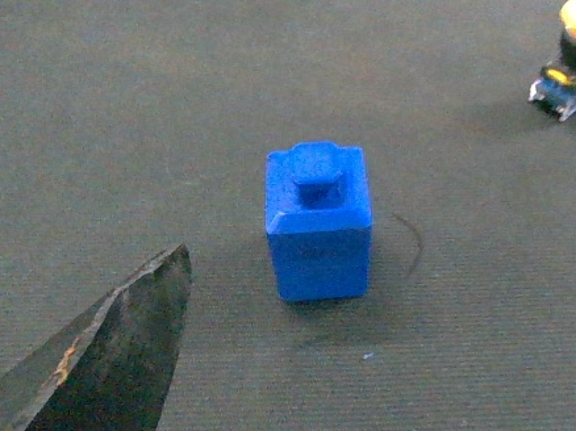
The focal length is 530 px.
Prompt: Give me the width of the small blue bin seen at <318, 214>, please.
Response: 0.044 m.

